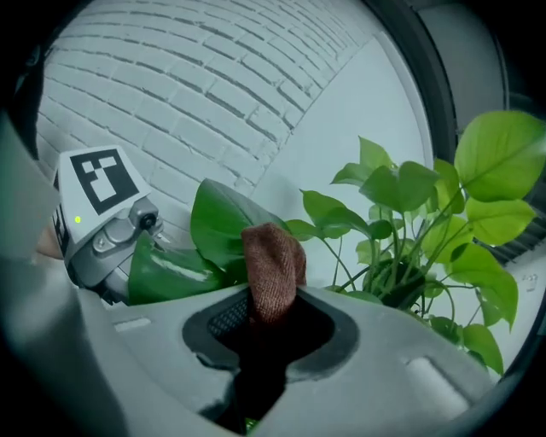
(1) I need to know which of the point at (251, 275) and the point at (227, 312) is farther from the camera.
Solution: the point at (251, 275)
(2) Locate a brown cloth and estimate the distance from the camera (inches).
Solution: (273, 269), 3 inches
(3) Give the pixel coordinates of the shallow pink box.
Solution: not in the image
